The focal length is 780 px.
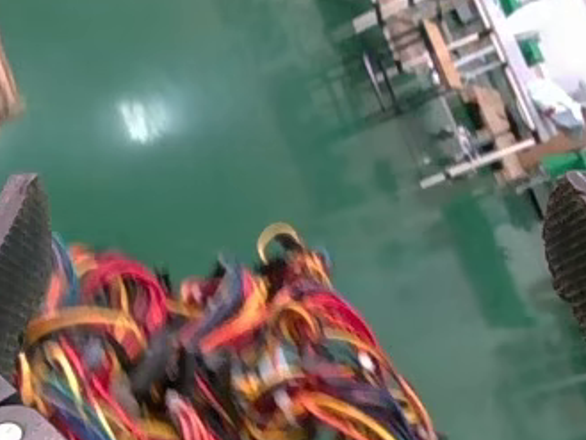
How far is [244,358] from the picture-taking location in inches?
13.90

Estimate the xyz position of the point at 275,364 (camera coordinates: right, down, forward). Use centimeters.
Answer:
(-0.9, 6.4, 35.4)

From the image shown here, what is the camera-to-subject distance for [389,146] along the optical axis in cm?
432.0

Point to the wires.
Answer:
(230, 387)

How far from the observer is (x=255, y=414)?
0.329 meters

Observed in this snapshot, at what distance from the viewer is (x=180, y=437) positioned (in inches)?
12.23

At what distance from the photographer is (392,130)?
4454 mm

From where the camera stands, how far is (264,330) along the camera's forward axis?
0.381 metres

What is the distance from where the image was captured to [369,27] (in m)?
4.510

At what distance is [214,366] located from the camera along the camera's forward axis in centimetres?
33.1
